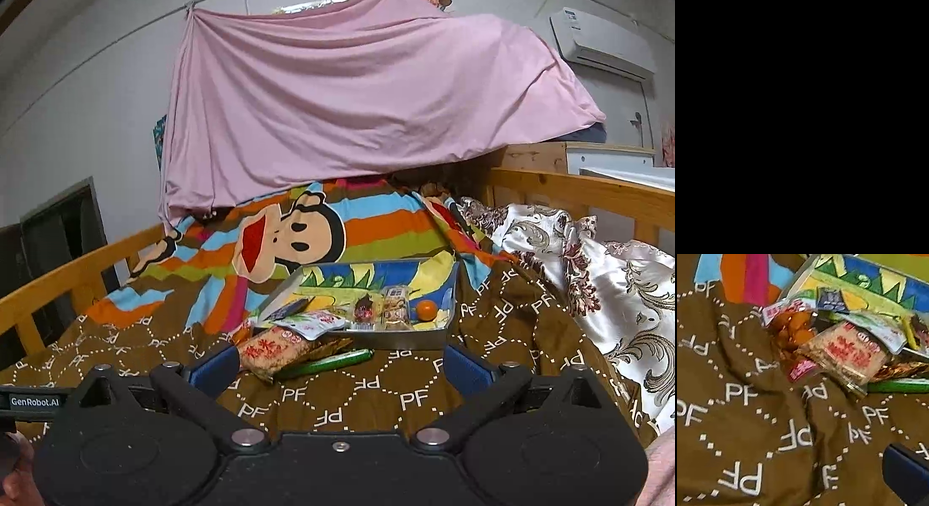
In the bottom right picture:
point (883,502) z distance from camera: 27 cm
viewer distance to point (755,405): 32 cm
depth at point (853,408): 37 cm
point (918,388) depth estimate: 43 cm
distant one of point (775,276), point (858,503): point (775,276)
Distance (point (755,405), point (775,276)): 28 cm
